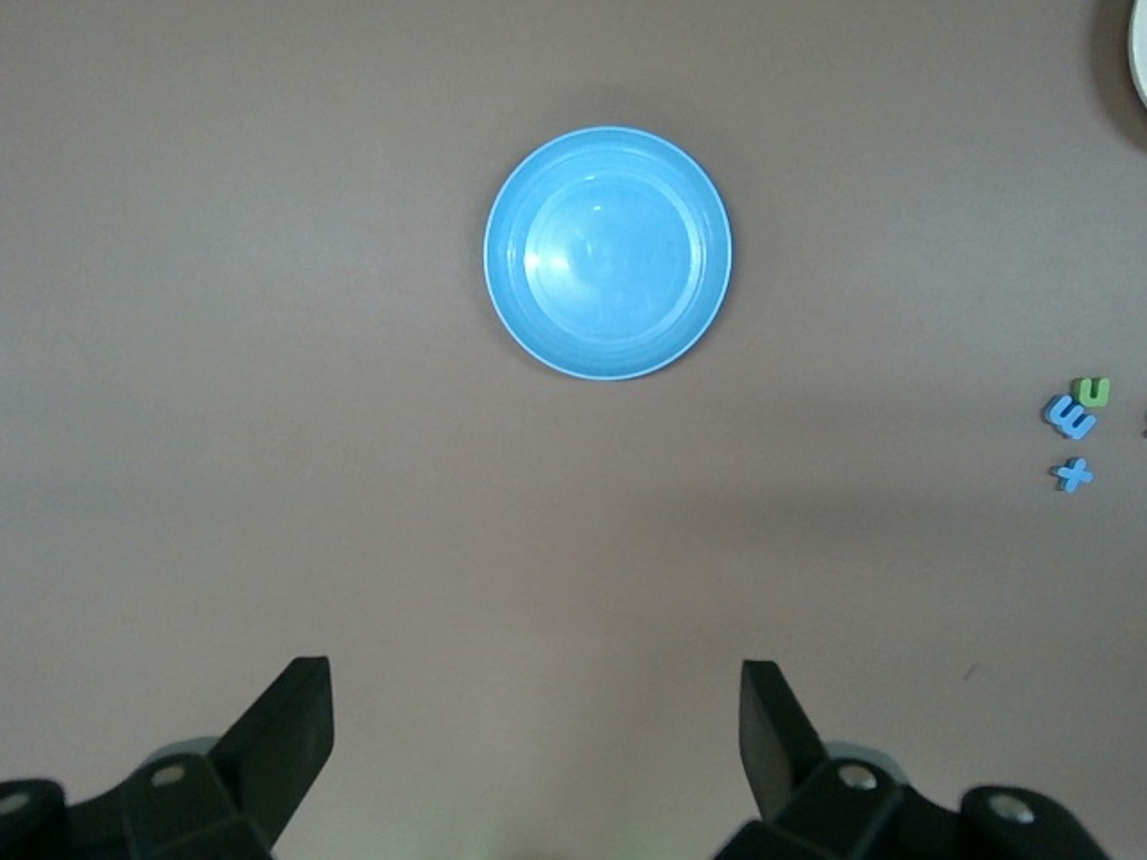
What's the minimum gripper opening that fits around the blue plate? 197 mm
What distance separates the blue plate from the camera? 576 mm
